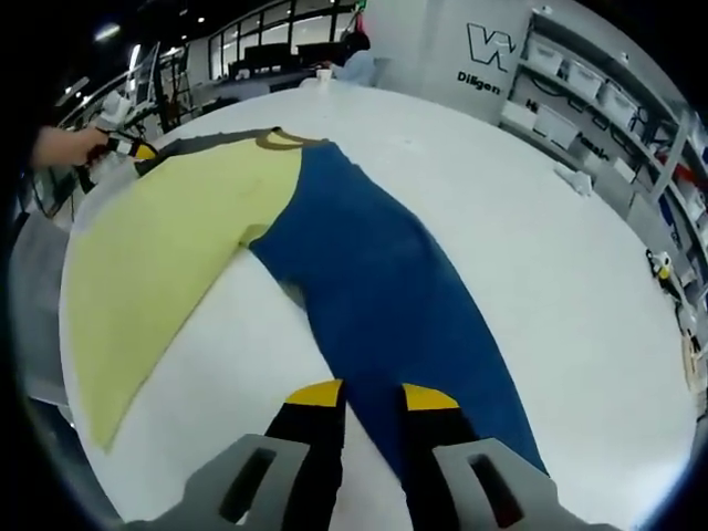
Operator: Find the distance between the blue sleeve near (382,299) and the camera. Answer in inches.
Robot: 6.1 inches.
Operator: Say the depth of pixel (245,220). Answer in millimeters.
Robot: 190 millimeters.
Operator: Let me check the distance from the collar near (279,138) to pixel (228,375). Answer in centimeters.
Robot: 34.6 centimeters.
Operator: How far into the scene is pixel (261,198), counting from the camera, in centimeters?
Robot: 21.0 centimeters.
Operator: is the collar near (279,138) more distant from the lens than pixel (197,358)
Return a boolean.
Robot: True
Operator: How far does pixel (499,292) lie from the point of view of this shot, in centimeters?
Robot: 17.4 centimeters.
